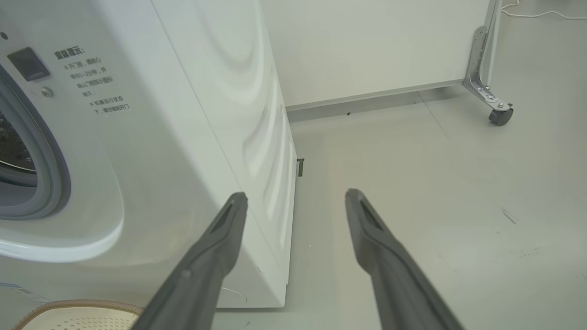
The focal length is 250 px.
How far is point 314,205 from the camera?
0.585 metres

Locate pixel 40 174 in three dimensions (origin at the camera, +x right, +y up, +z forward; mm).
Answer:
(-269, -10, 254)

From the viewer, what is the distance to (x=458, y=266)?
41.9cm

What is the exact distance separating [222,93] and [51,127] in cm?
15.7

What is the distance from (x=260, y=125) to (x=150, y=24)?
23.5cm

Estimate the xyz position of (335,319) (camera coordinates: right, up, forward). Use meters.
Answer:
(0.069, -0.254, 0.403)

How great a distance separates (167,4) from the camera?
0.617 feet

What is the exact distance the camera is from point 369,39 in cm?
65.5

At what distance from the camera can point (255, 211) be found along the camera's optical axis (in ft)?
1.093

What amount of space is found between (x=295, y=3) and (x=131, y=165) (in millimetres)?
577

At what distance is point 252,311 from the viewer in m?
0.445

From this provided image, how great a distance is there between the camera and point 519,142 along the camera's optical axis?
589 millimetres

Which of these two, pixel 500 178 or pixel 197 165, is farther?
pixel 500 178

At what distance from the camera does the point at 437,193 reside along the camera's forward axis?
0.538 m

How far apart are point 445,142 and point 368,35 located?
0.347 meters

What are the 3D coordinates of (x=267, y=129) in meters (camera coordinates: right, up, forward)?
(-0.047, 0.062, 0.438)

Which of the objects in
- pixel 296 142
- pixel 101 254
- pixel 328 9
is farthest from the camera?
pixel 296 142

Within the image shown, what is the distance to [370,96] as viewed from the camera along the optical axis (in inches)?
30.16

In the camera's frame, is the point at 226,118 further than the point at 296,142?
No

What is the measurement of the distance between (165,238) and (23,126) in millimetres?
168

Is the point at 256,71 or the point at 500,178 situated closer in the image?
the point at 256,71

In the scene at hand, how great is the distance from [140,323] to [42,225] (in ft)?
1.351

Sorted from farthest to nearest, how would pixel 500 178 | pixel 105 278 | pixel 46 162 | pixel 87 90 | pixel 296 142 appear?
pixel 296 142
pixel 500 178
pixel 105 278
pixel 46 162
pixel 87 90
